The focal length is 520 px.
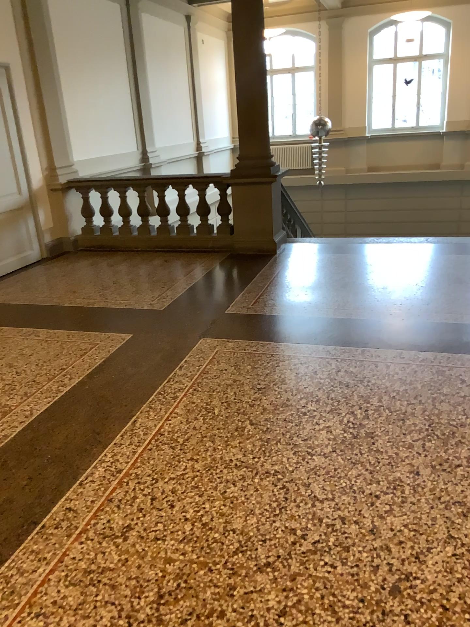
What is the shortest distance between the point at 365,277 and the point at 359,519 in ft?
10.7

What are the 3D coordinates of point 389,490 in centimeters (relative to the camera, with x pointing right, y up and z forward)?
(64, -76, 215)

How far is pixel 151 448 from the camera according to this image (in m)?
2.54

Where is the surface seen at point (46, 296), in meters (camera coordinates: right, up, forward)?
(-1.75, 0.10, 4.85)

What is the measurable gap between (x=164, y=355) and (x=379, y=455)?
1674 millimetres

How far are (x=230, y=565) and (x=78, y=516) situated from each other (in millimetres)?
684

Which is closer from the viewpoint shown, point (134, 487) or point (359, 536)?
point (359, 536)

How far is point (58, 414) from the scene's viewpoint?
2.90 metres

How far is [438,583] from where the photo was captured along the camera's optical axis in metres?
1.72

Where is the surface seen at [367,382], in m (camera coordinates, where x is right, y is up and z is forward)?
(0.78, -0.44, 3.03)

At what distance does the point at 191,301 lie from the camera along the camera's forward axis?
4.54m

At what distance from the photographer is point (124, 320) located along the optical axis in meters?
4.20

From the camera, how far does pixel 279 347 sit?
140 inches

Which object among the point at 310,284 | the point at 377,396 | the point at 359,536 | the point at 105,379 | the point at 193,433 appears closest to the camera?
the point at 359,536

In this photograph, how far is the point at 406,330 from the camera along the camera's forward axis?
3.67m

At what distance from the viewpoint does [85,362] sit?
3.52 m

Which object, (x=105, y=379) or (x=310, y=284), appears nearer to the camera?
(x=105, y=379)

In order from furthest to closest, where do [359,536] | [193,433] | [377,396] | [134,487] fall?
[377,396]
[193,433]
[134,487]
[359,536]

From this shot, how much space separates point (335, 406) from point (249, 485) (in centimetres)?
77

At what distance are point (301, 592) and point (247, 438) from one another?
920mm

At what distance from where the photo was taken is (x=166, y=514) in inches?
82.6

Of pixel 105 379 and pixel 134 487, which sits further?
pixel 105 379

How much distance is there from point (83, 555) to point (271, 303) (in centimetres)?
278
